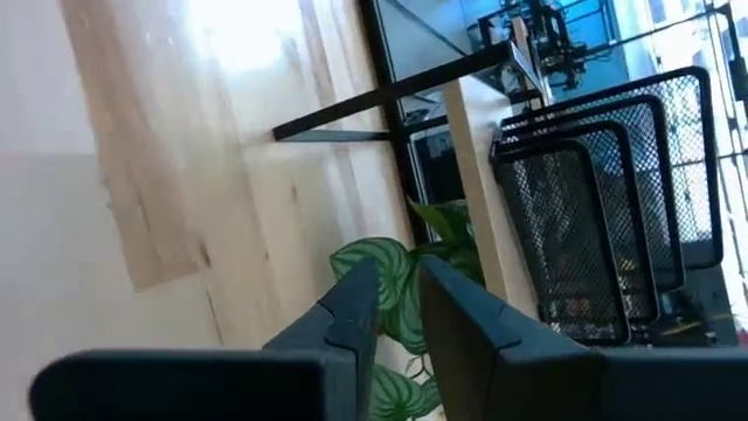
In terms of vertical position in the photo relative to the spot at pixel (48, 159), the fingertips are further down.
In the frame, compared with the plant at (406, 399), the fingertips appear higher.
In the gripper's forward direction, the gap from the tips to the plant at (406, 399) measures 12.0 cm.
